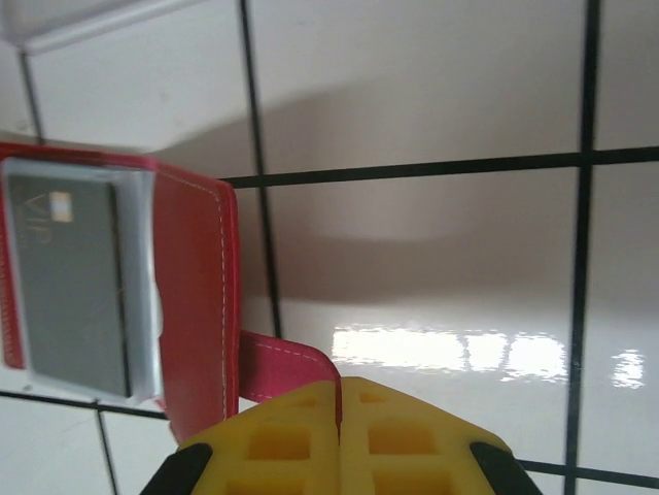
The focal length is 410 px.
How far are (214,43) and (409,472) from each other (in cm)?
13.8

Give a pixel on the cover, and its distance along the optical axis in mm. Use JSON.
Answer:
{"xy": [196, 289], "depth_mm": 133}

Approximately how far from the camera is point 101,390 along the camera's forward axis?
16.5 centimetres

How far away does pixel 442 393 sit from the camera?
0.457ft

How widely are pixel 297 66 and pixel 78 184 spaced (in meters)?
0.090

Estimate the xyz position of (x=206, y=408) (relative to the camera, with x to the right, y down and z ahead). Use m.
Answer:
(-0.041, 0.052, 0.135)

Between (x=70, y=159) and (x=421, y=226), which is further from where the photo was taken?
(x=70, y=159)

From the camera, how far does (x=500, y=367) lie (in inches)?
5.17

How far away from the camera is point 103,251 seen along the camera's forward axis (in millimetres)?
149

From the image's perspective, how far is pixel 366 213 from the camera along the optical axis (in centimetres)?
13.4

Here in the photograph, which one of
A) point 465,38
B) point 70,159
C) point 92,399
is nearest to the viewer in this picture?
point 465,38

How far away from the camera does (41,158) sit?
0.165 metres

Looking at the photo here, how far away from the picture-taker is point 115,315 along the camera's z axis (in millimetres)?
153

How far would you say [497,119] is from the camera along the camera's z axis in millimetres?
116

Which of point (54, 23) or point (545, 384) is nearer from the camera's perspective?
point (545, 384)

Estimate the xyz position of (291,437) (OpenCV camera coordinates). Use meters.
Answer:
(-0.006, 0.032, 0.070)

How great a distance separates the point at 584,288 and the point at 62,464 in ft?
0.836

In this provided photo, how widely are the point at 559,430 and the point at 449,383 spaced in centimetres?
3.7

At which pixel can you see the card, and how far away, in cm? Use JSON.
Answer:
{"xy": [67, 278], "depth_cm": 15.8}
